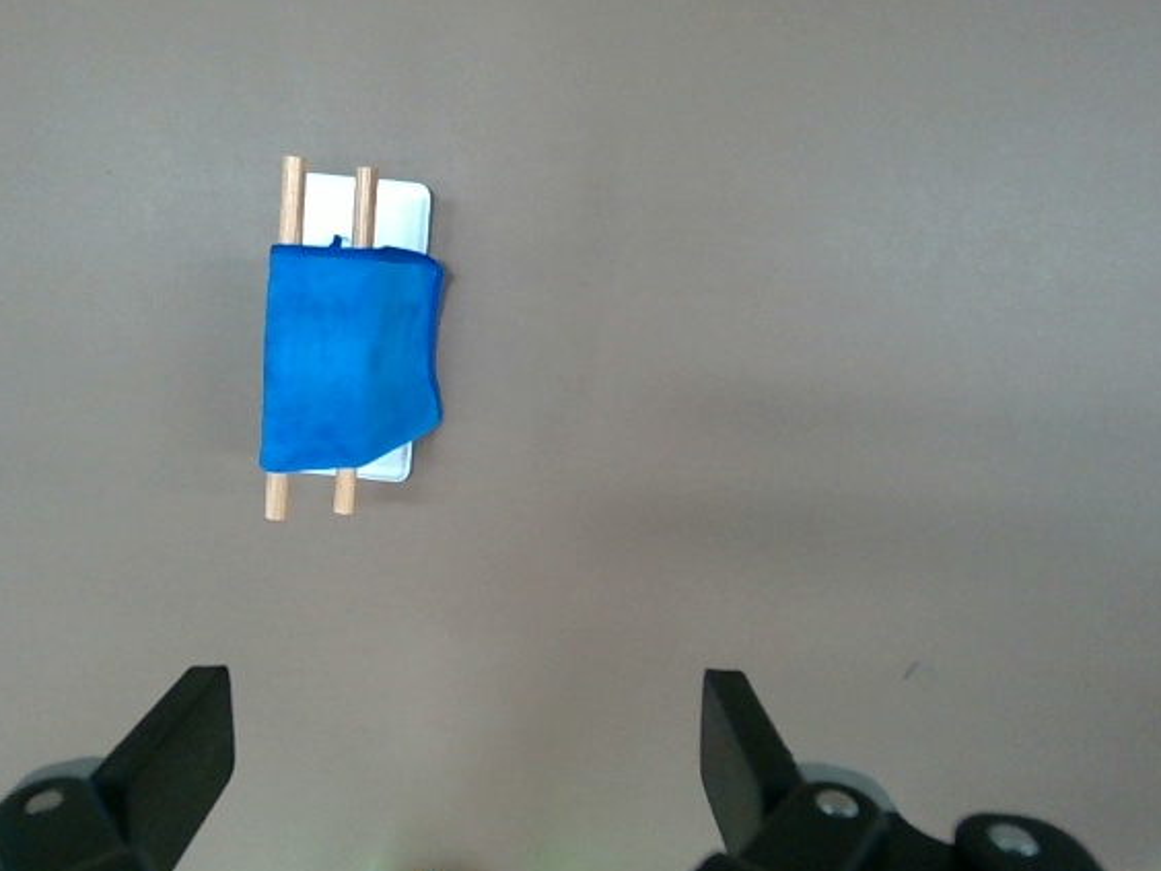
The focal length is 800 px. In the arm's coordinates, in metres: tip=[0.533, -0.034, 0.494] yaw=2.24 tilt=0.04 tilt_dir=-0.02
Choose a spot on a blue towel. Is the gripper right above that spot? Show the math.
Blue towel: pixel (353, 396)
Where the gripper would land: (522, 417)
Offset right in the picture: about -0.112 m
Offset up in the picture: about 0.030 m
Picture right, in the arm's axes = (cos(yaw), sin(yaw)) = (cos(2.24), sin(2.24)) = (-0.620, 0.784)
Picture up, in the arm's axes = (-sin(yaw), cos(yaw)) = (-0.784, -0.620)
Move = offset right * picture right + offset up * picture up = -0.112 * (-0.620, 0.784) + 0.030 * (-0.784, -0.620) = (0.046, -0.106) m
Target = tip + move = (0.533, -0.034) + (0.046, -0.106) = (0.579, -0.140) m
Distance to move = sqrt(0.046^2 + (-0.106)^2) = 0.116 m
Lined up (within 0.02 m)? 0.116 >= 0.02, so no
